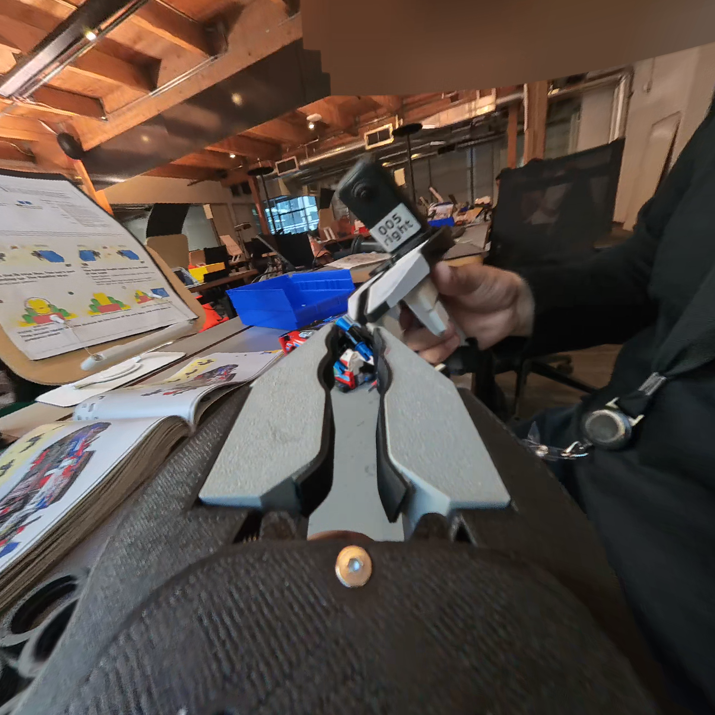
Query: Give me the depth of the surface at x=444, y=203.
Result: Around 2.934 metres.
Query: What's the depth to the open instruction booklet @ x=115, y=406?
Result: About 0.392 metres from the camera.
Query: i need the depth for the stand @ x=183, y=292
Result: Somewhere near 0.686 metres.
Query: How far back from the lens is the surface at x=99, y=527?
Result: That's 0.249 metres.
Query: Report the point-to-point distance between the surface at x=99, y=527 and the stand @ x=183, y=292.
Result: roughly 0.555 metres
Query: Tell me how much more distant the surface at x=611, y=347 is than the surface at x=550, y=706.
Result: by 1.710 metres
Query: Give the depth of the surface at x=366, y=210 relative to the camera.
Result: Close to 0.274 metres.
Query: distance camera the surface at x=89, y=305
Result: Looks like 0.519 metres.
